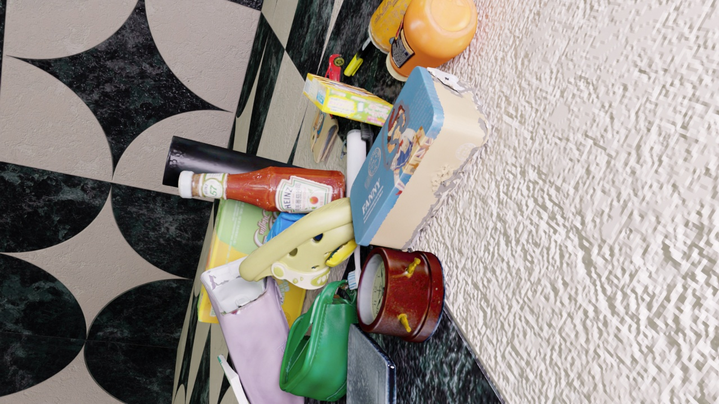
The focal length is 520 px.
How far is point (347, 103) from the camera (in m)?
0.660
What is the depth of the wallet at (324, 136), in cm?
88.2
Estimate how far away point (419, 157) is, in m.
0.458
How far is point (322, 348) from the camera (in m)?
0.579
